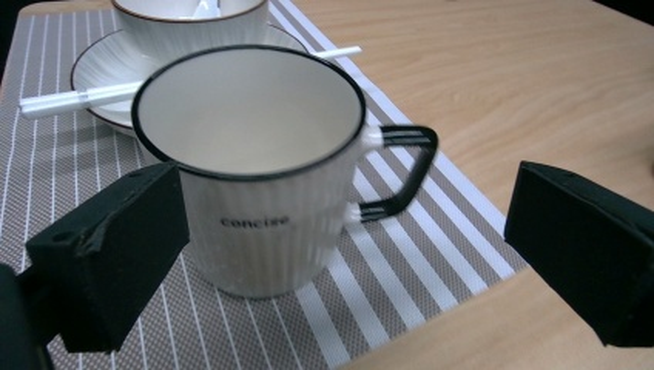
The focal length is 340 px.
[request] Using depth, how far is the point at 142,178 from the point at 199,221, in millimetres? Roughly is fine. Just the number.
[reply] 59
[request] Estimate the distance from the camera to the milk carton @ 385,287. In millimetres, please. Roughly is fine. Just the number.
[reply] Milk carton not visible
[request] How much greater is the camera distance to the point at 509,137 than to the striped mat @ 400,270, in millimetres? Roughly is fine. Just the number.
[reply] 93
